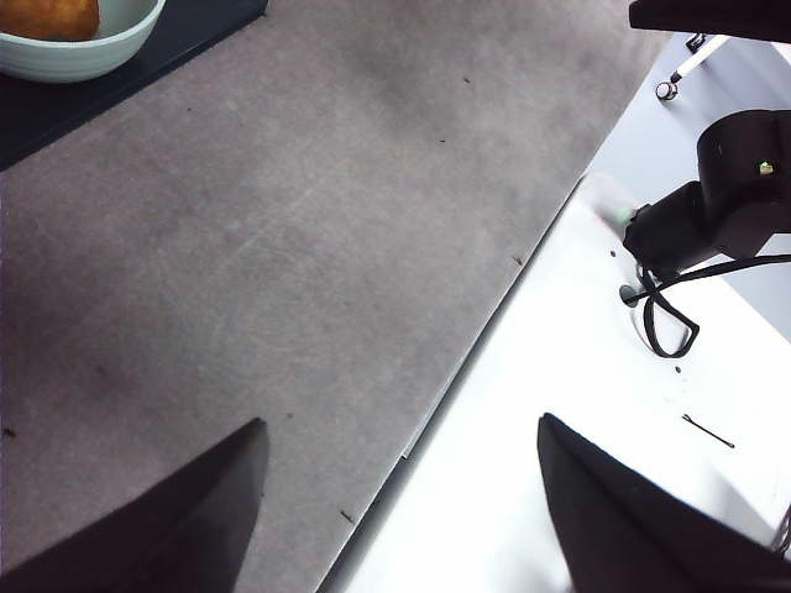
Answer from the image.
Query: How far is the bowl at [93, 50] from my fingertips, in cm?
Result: Approximately 25.1 cm.
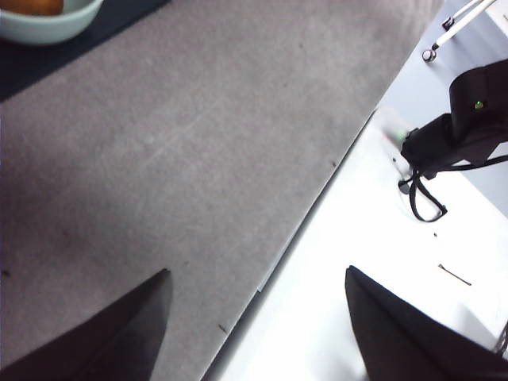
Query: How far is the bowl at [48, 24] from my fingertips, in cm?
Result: Approximately 24.9 cm.
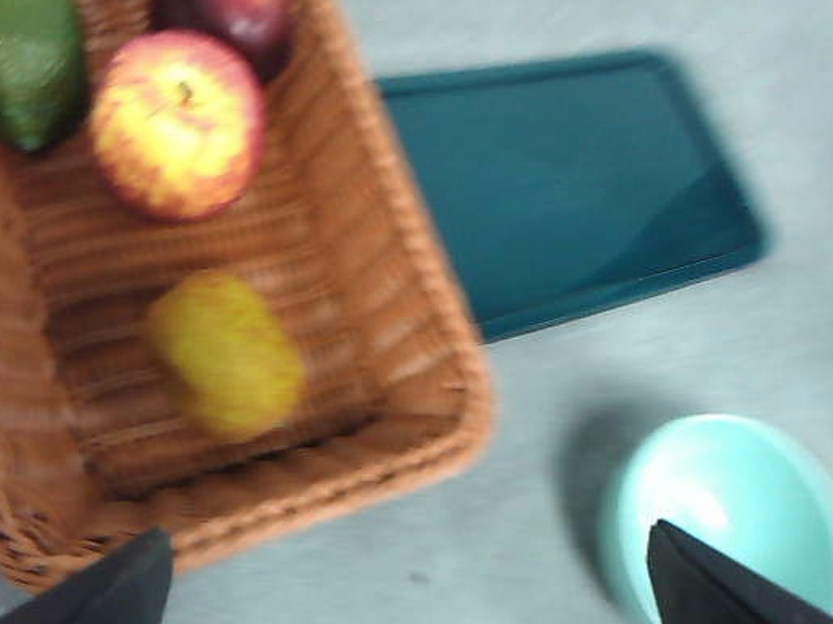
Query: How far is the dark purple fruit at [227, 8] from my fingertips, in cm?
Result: Approximately 27.6 cm.
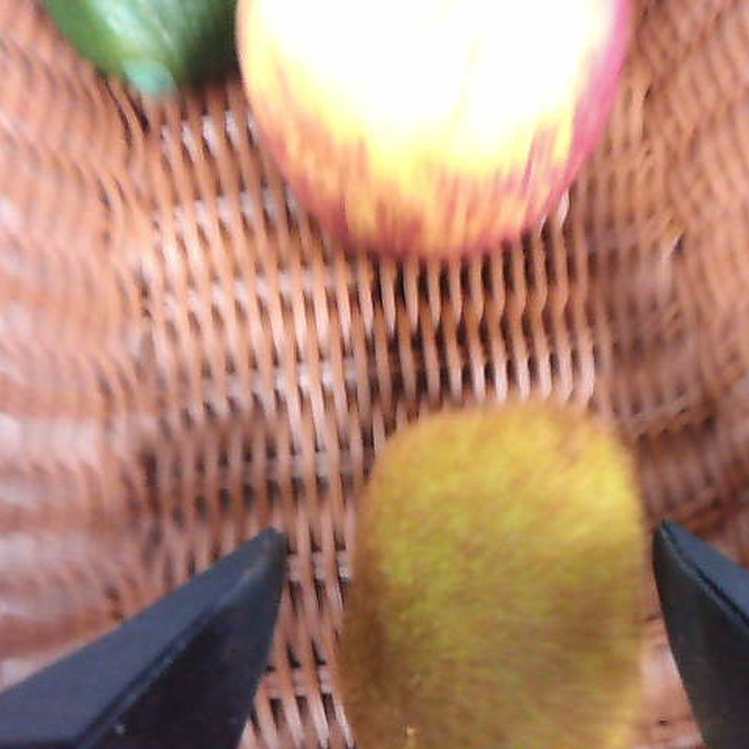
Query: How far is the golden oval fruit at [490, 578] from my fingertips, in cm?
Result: Approximately 1.1 cm.
